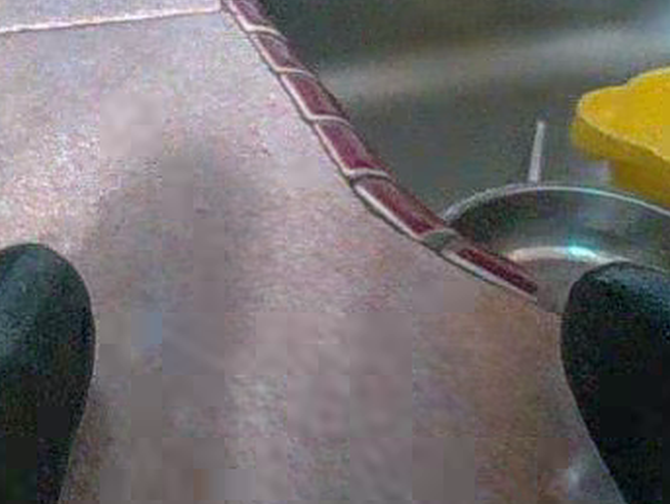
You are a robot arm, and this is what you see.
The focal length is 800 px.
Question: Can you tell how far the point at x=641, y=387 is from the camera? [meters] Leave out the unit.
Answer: 0.088

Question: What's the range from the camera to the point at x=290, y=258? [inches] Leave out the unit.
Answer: 5.4

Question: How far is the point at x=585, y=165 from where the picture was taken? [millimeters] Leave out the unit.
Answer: 413

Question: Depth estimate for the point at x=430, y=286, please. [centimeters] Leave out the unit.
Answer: 13.3

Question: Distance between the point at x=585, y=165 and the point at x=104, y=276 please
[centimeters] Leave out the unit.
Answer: 33.3

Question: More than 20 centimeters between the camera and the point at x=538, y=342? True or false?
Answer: False

